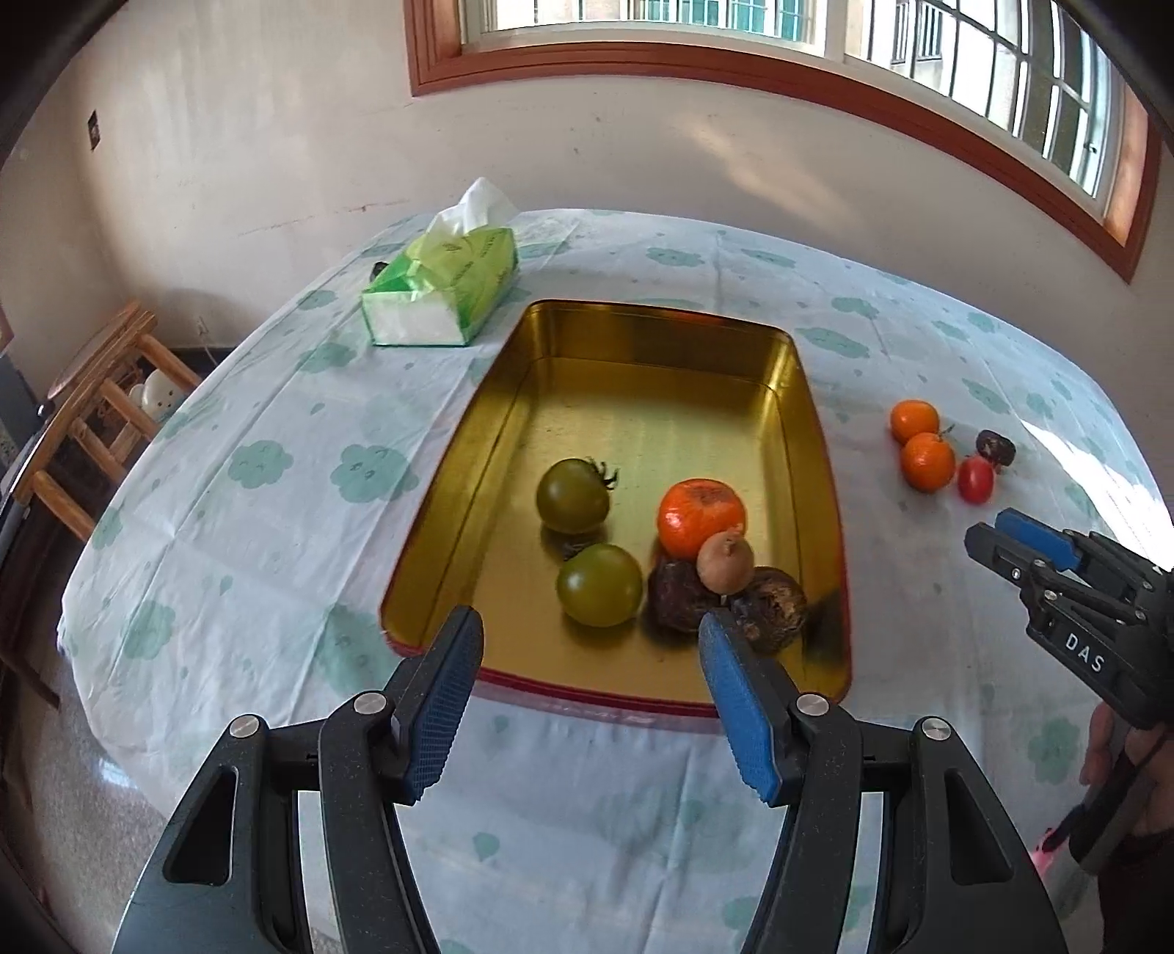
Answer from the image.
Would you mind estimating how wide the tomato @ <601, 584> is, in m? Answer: About 0.036 m.
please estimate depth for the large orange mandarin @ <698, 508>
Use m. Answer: About 0.198 m.
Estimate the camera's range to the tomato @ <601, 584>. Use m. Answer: About 0.180 m.
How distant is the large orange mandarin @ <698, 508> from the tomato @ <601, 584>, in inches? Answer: About 2.2 in.
